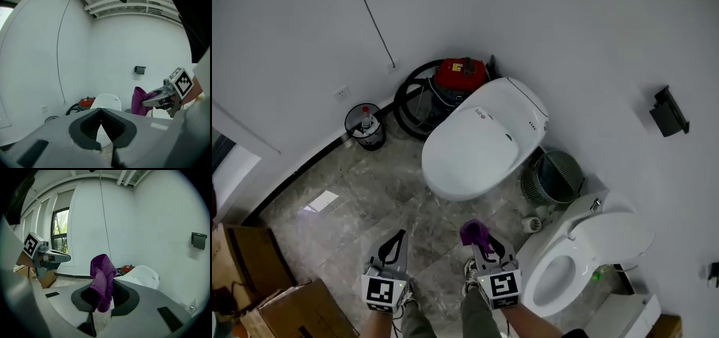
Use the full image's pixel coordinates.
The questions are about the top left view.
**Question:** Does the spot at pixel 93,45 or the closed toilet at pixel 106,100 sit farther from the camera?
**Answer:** The more distant is the spot at pixel 93,45.

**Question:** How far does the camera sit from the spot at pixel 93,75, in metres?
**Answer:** The depth is 1.223 m.

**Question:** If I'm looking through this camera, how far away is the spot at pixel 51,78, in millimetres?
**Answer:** It's about 526 mm away.

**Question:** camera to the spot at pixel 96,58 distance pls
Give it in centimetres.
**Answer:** 115.3 cm.

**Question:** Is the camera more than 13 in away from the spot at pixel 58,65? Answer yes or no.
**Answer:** yes

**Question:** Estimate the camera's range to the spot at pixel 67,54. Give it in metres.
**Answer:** Estimated at 0.704 m.

